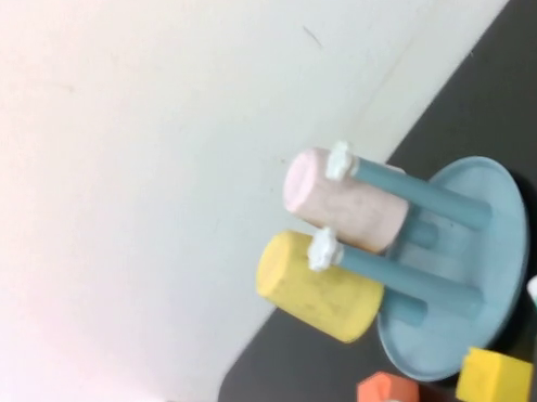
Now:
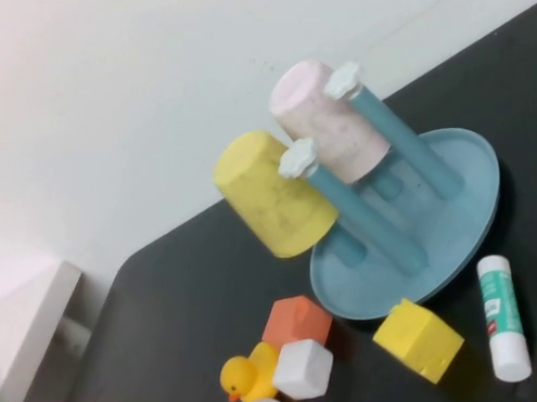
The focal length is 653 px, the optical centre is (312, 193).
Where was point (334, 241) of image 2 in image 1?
[393, 306]
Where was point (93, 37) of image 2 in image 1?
[118, 196]
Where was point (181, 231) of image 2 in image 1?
[260, 336]
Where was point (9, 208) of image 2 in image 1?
[101, 371]
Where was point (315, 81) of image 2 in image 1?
[315, 170]
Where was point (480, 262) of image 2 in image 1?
[529, 286]
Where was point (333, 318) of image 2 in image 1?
[417, 383]
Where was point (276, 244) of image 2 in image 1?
[337, 331]
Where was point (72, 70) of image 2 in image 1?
[110, 231]
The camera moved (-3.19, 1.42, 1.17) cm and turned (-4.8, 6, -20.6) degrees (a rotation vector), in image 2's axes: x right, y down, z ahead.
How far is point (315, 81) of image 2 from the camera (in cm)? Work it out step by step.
Match in image 1: (315, 170)
Lens distortion: small
Without the rotation = (315, 170) rotated by (4.8, -6, 20.6) degrees = (265, 106)
Shift in x = 265 - 315 = -50 px
Pixels from centre = 265 - 312 = -47 px
Depth = (focal length * move right - pixels from centre * move ahead) / shift = (653 * (-3.19) - (-47) * 1.17) / (-50) = (-2083.07 - (-54.99)) / (-50) = -2028.08 / (-50) = 40.6 cm
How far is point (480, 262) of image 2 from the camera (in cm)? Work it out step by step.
Match in image 1: (529, 286)
Lens distortion: small
Without the rotation = (529, 286) rotated by (4.8, -6, 20.6) degrees = (420, 286)
Shift in x = 420 - 480 = -60 px
Pixels from centre = 420 - 312 = 108 px
Depth = (focal length * move right - pixels from centre * move ahead) / shift = (653 * (-3.19) - 108 * 1.17) / (-60) = (-2083.07 - 126.36) / (-60) = -2209.43 / (-60) = 36.8 cm
